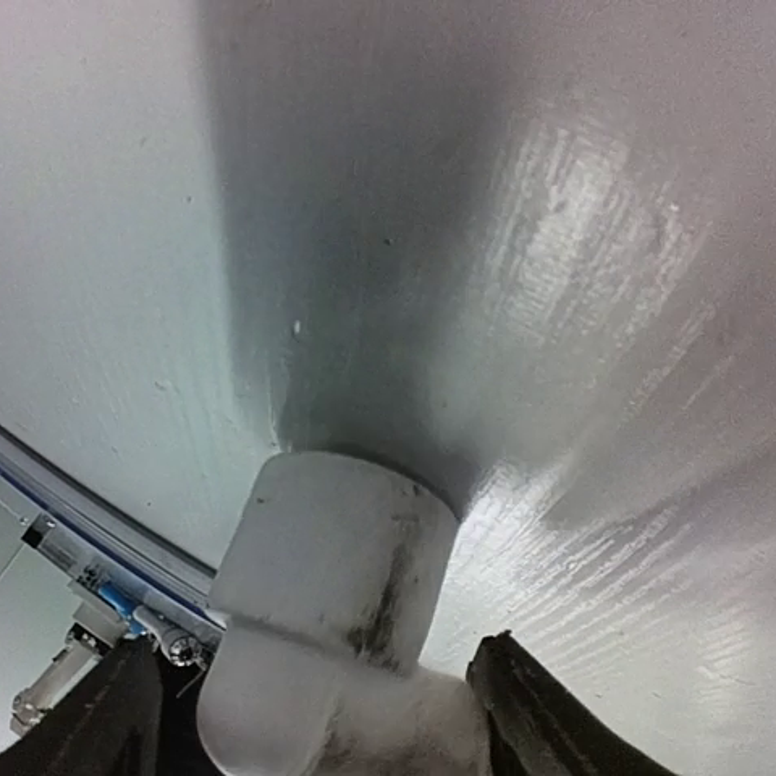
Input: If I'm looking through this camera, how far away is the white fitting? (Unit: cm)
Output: 7.4
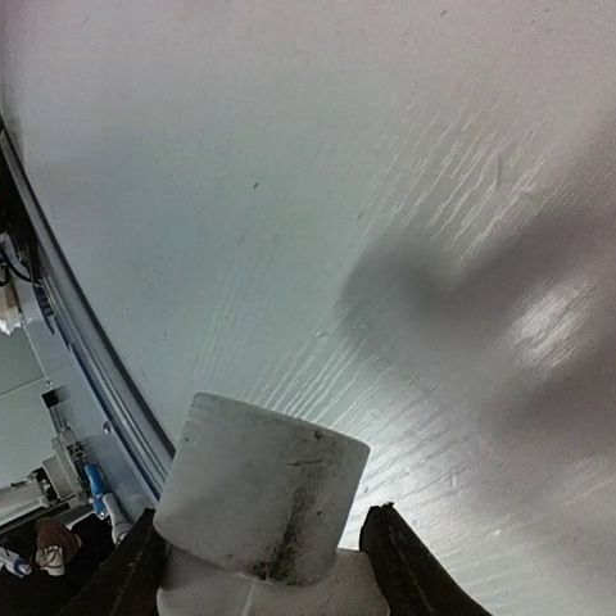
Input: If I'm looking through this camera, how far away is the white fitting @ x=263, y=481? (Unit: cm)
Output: 7.0
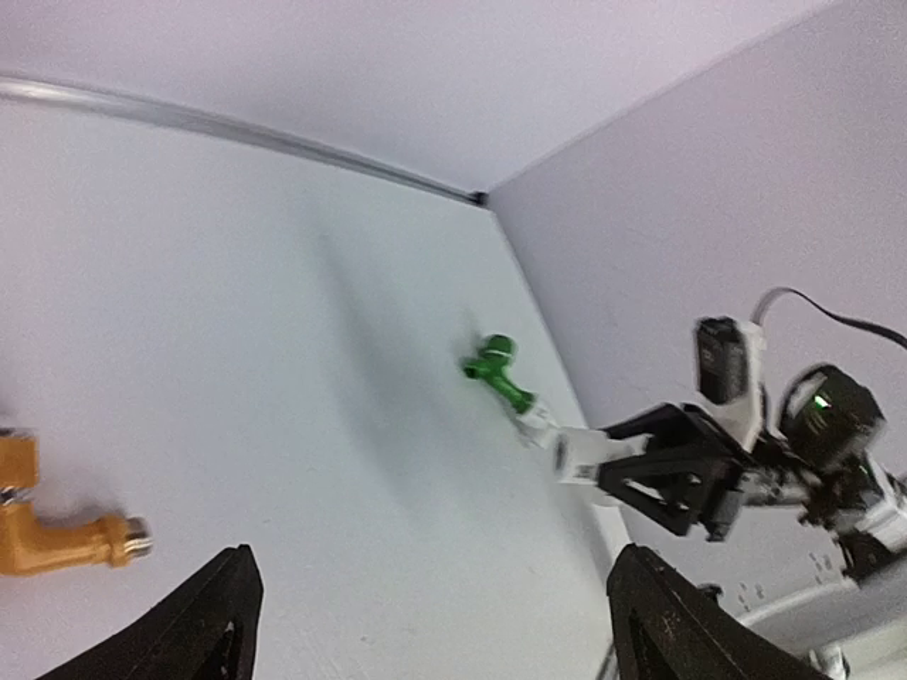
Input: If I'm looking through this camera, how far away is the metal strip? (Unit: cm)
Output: 29.9
